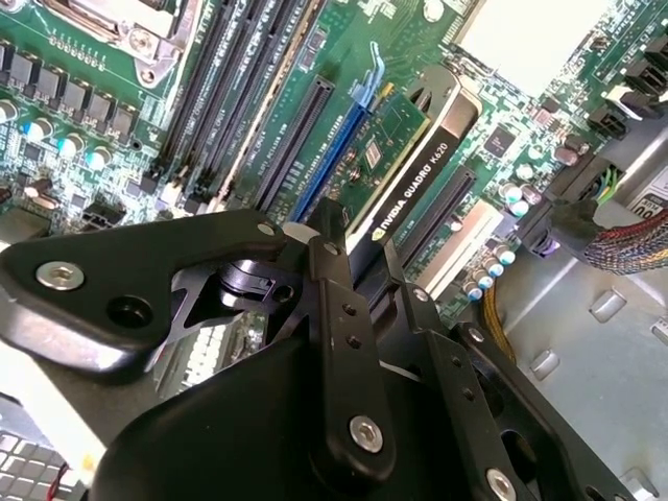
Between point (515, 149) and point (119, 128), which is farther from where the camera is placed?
point (515, 149)

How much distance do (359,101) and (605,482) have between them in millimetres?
157

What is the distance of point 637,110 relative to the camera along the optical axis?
18.3 centimetres

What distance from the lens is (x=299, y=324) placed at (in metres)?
0.10

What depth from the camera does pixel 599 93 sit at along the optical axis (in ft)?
0.62

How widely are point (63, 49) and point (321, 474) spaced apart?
194mm

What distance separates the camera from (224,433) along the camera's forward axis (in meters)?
0.06

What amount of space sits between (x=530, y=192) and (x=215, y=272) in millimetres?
167

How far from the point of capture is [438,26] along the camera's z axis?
173mm

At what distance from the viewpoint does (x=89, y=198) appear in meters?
0.20

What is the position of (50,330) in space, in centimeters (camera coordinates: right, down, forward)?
(-4.1, 1.2, 5.9)

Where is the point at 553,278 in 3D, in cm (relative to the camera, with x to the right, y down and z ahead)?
(11.1, 1.4, 20.7)

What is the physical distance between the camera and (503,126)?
0.19 m

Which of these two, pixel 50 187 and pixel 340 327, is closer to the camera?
pixel 340 327

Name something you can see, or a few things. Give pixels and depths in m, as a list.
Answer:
- gpu [402,157]: 0.132 m
- motherboard [95,125]: 0.185 m

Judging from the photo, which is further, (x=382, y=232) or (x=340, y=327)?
(x=382, y=232)

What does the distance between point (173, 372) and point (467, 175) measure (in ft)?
0.53

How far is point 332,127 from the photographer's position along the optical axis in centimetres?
19.0
